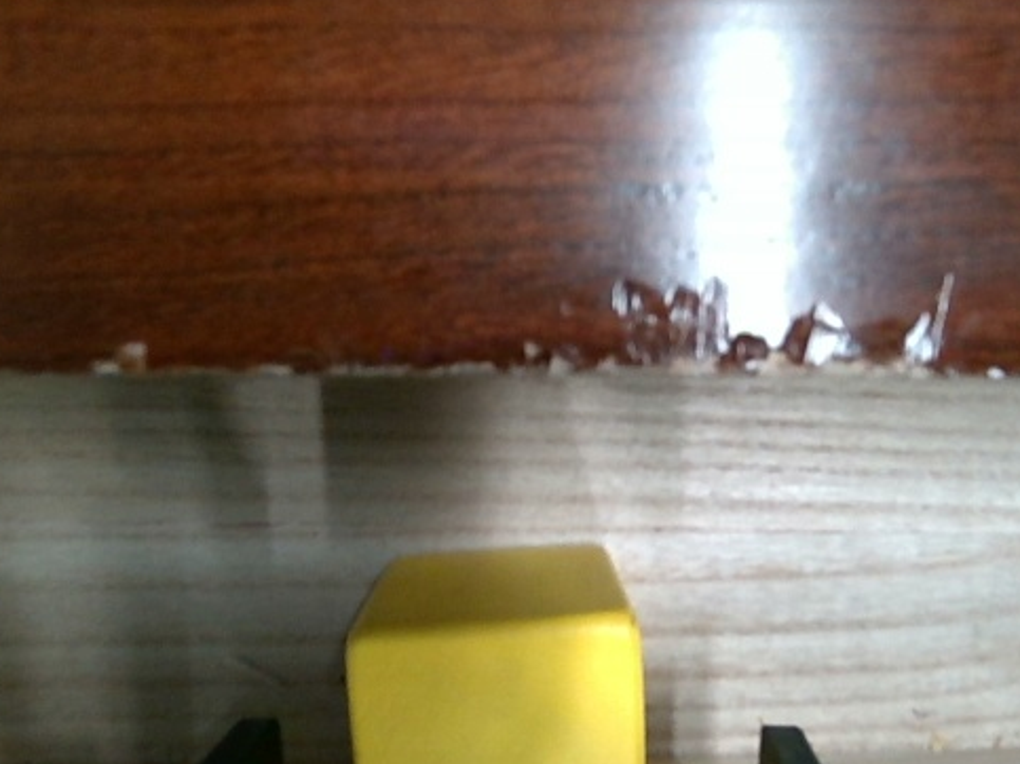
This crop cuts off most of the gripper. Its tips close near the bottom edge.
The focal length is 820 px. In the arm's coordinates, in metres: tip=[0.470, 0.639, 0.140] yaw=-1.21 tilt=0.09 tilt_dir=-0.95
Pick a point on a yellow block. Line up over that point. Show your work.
Yellow block: at (495, 661)
Where the gripper would land: (527, 745)
Offset right in the picture ≈ -0.006 m
Offset up in the picture ≈ 0.028 m
Picture right, in the arm's axes = (cos(yaw), sin(yaw)) = (cos(-1.21), sin(-1.21)) = (0.353, -0.936)
Picture up, in the arm's axes = (-sin(yaw), cos(yaw)) = (0.936, 0.353)
Move = offset right * picture right + offset up * picture up = -0.006 * (0.353, -0.936) + 0.028 * (0.936, 0.353) = (0.024, 0.015) m
Goal = tip + move = (0.470, 0.639) + (0.024, 0.015) = (0.494, 0.654) m
Distance to move = sqrt(0.024^2 + 0.015^2) = 0.028 m
Lined up before the move (within 0.02 m)? 0.028 >= 0.02, so no
